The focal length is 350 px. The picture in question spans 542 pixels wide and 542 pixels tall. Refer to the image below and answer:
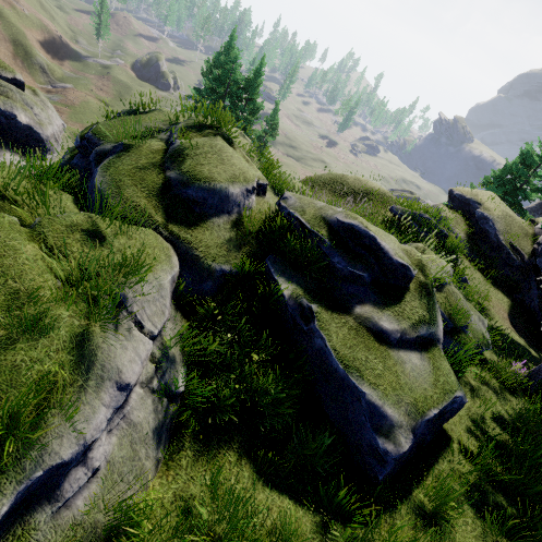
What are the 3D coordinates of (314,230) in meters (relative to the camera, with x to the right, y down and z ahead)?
(0.96, -0.90, 7.83)

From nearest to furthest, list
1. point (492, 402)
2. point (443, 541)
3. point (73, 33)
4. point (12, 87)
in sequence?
point (443, 541)
point (492, 402)
point (12, 87)
point (73, 33)

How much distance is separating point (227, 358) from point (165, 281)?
1.88 m

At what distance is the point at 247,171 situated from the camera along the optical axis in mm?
8744

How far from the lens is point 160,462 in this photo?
5.20 metres

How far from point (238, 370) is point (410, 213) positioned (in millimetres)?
11959

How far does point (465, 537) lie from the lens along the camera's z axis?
219 inches

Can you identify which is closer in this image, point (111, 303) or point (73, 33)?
point (111, 303)

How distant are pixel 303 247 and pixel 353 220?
1272 mm

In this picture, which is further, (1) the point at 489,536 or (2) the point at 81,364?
(1) the point at 489,536

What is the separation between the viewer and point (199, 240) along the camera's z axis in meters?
7.14

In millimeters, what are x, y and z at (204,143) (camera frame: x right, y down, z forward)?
(-1641, -3118, 8551)

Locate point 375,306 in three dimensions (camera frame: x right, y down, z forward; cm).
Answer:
(214, 74, 721)

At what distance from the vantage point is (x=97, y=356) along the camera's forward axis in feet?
13.3

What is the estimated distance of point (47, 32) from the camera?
6525cm

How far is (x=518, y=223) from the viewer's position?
19.5 metres

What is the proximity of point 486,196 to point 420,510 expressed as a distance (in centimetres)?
2112

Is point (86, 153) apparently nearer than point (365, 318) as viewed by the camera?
No

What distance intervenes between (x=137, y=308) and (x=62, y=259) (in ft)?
3.95

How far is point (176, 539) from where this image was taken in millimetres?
4344

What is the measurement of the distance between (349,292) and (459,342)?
14.9ft

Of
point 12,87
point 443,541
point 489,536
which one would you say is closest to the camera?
point 443,541

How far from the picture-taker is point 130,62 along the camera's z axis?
7876cm
